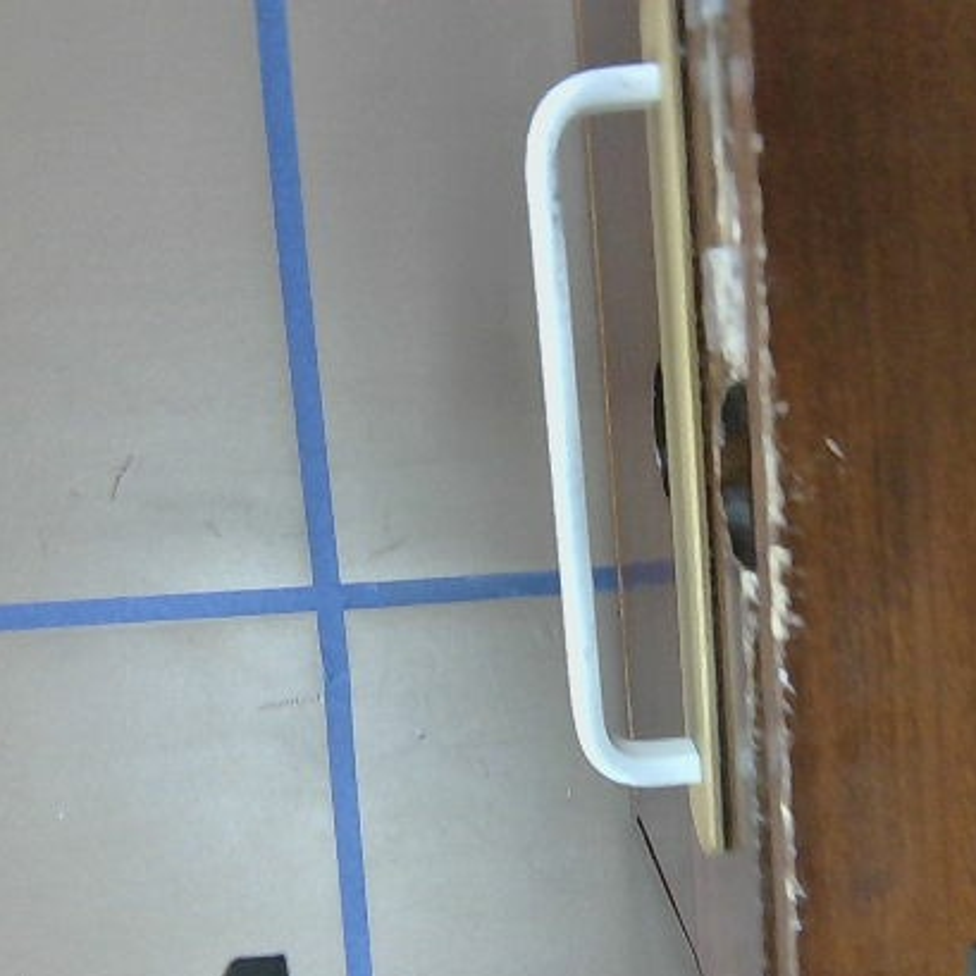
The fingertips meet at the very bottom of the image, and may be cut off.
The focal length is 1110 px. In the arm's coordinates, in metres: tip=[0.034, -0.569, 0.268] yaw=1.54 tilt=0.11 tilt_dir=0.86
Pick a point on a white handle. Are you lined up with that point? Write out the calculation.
White handle: at (609, 89)
Spot straight below the gripper: (507, 598)
Offset right in the picture ≈ 0.016 m
Offset up in the picture ≈ 0.146 m
Picture right, in the arm's axes = (cos(yaw), sin(yaw)) = (cos(1.54), sin(1.54)) = (0.031, 1.000)
Picture up, in the arm's axes = (-sin(yaw), cos(yaw)) = (-1.000, 0.031)
Move = offset right × picture right + offset up × picture up = 0.016 × (0.031, 1.000) + 0.146 × (-1.000, 0.031) = (-0.146, 0.021) m
New position = tip + move = (0.034, -0.569) + (-0.146, 0.021) = (-0.112, -0.548) m
Distance to move = √((-0.146)² + 0.021²) = 0.148 m
Lined up (within 0.02 m)? 0.148 ≥ 0.02, so no
